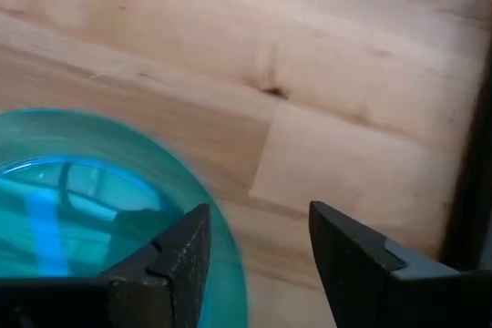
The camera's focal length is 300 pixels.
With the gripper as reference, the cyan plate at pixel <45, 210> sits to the left.
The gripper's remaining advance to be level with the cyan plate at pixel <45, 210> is 0.013 metres.
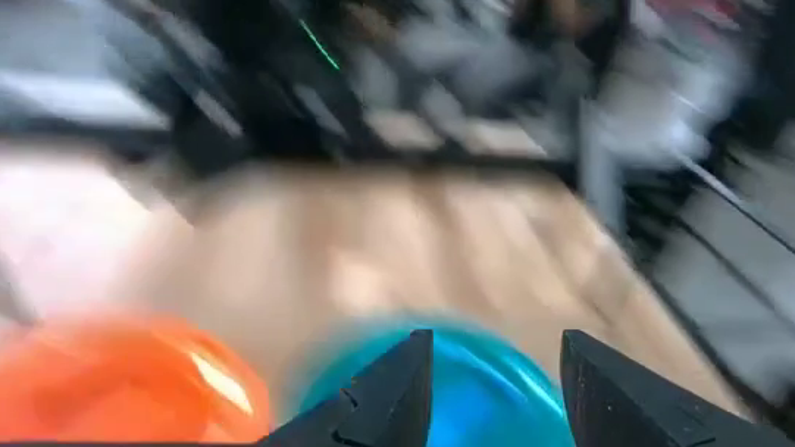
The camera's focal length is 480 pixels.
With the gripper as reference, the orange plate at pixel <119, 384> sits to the left.
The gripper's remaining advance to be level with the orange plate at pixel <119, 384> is 0.128 metres.
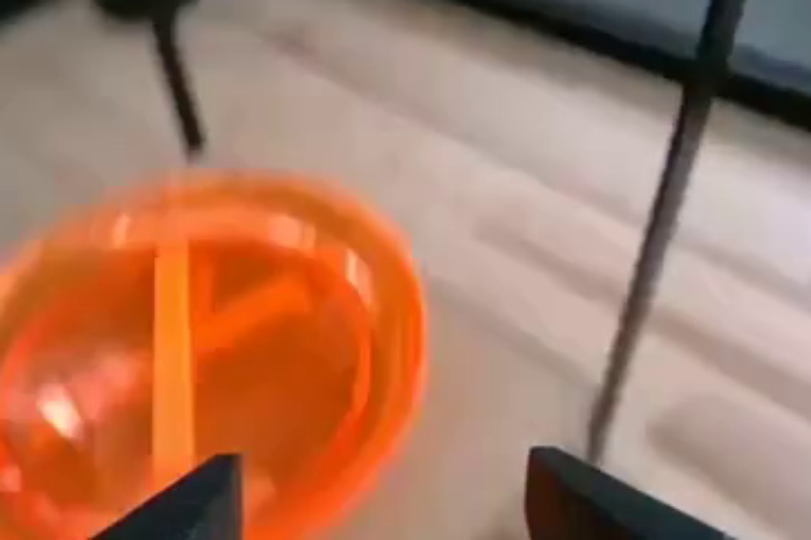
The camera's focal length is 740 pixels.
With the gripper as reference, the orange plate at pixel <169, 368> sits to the left.
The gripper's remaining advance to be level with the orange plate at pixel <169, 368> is 0.117 metres.
